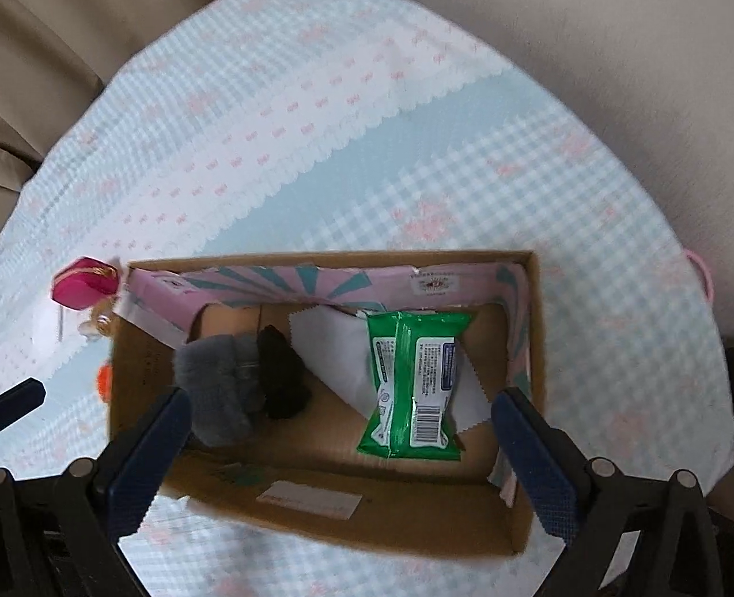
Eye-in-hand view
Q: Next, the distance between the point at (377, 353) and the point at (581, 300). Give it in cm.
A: 17.7 cm
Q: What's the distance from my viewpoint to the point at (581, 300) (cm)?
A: 25.9 cm
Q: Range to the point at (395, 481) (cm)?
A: 24.2 cm
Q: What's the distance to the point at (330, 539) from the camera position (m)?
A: 0.165 m
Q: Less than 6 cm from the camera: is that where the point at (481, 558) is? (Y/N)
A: N
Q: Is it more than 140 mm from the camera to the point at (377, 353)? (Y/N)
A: Y
